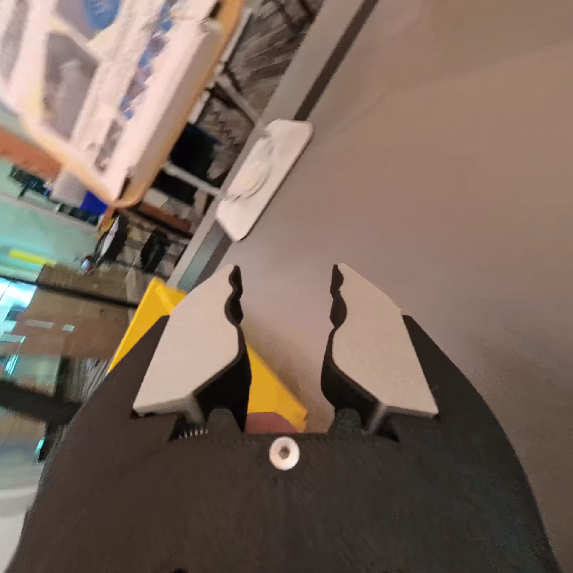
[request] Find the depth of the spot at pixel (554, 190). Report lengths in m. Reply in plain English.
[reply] In this image, the depth of the spot at pixel (554, 190) is roughly 0.164 m.
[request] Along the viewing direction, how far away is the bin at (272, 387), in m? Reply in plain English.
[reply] From the lens, the bin at (272, 387) is about 0.246 m away.
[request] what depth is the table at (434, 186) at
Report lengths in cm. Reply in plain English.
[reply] The z-distance from the camera to the table at (434, 186) is 22.1 cm.
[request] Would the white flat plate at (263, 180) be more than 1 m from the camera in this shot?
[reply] no
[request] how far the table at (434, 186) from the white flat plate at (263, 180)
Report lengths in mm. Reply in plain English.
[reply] The distance separating the table at (434, 186) and the white flat plate at (263, 180) is roughly 285 mm.
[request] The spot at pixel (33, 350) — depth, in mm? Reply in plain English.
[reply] Looking through the camera, the spot at pixel (33, 350) is about 2581 mm away.
